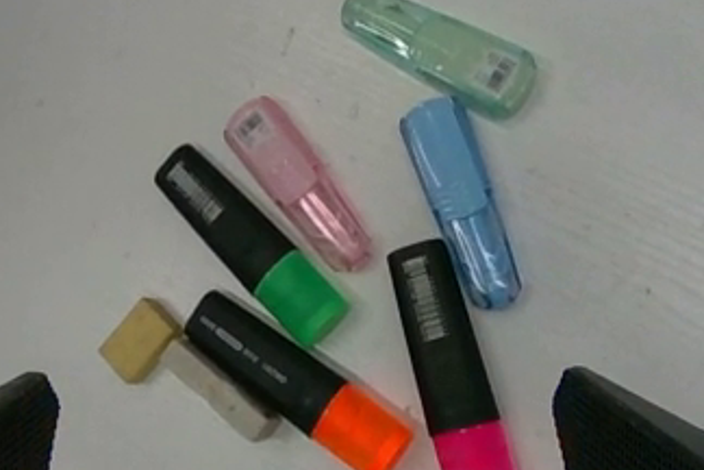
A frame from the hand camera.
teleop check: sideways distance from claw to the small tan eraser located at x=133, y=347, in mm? left: 76 mm
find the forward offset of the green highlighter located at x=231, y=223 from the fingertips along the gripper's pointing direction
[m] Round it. about 0.16 m
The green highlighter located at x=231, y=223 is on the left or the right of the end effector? left
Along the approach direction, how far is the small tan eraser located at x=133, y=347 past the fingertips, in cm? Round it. about 13 cm
